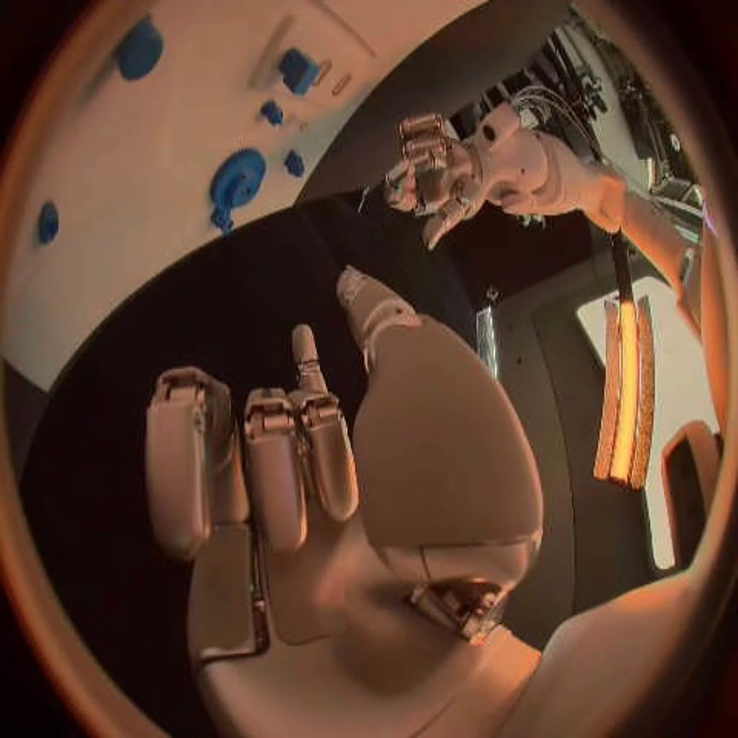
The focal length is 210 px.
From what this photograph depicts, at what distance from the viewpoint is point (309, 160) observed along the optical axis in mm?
230

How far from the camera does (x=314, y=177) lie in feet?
0.922

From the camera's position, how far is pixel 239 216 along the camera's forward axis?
0.210 metres

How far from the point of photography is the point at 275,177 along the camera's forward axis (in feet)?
0.681

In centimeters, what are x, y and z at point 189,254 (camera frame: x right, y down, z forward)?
(-20.5, -10.8, 18.0)

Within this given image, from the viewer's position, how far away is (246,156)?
0.134m

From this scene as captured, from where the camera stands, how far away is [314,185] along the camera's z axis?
306 millimetres

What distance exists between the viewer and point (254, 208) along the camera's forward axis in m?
0.226

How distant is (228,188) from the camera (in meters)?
0.143

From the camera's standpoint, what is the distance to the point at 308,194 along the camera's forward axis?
319mm
